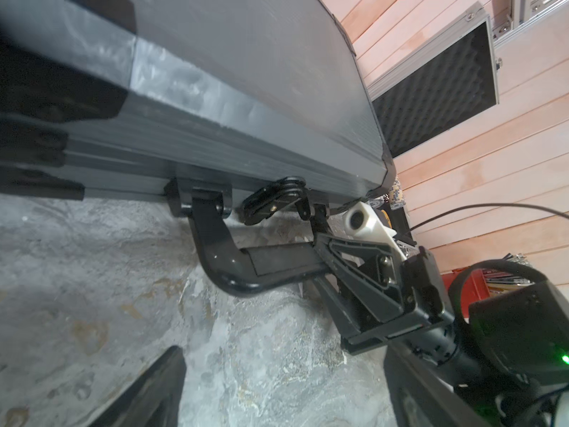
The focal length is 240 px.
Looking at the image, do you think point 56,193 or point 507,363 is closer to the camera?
point 56,193

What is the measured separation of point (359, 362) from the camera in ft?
0.88

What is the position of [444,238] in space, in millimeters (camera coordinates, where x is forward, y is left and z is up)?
(674, -455, -68)

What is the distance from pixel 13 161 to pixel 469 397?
31.1 cm

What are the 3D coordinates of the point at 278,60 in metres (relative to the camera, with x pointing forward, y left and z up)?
(0.133, 0.003, 0.079)

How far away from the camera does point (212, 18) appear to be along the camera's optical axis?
0.335 feet

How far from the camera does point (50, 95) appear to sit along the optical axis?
0.218 feet

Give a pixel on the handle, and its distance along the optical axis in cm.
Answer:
(230, 266), 12.5 cm

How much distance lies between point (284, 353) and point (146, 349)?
10.9 cm

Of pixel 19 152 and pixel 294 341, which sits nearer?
pixel 19 152

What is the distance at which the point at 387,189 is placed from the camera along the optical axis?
23.9cm

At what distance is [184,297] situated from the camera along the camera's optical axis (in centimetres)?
15.6

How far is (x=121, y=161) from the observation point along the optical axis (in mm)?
105

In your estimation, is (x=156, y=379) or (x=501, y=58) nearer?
(x=156, y=379)

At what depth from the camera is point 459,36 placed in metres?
0.33

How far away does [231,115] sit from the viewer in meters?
0.10

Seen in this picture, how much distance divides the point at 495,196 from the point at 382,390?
1.931 feet

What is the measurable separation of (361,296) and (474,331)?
0.10 m
